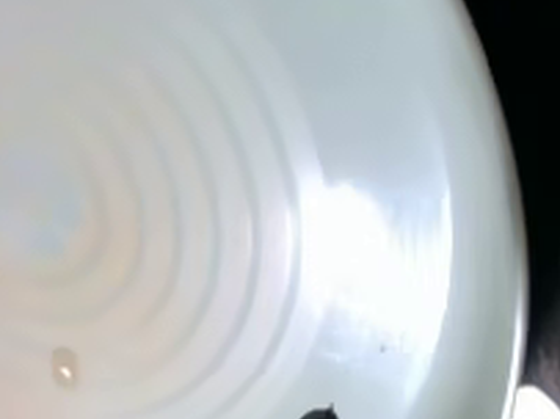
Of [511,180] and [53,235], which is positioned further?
[53,235]

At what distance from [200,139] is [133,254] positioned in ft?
0.087

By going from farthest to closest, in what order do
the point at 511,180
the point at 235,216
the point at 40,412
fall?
1. the point at 40,412
2. the point at 235,216
3. the point at 511,180

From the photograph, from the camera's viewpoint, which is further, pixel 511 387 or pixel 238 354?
pixel 238 354

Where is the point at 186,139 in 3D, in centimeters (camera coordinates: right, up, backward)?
(-1.5, 1.2, -15.3)

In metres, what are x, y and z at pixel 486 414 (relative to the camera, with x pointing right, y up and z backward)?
(0.033, -0.033, -0.141)

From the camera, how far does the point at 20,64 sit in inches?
6.43

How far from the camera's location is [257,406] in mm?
164

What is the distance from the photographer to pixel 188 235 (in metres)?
0.159

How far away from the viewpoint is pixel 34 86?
16.3 centimetres

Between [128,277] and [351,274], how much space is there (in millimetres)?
42

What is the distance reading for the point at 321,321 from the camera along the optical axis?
153 mm

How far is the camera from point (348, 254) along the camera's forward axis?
0.147m

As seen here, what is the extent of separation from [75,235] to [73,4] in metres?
0.041

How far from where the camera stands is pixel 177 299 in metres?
0.164

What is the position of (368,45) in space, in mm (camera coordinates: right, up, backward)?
(13, 24, -132)

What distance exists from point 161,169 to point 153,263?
0.057 feet

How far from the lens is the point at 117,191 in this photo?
0.533ft

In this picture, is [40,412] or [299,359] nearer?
[299,359]

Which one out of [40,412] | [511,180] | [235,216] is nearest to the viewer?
[511,180]

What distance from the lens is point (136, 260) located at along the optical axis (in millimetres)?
165
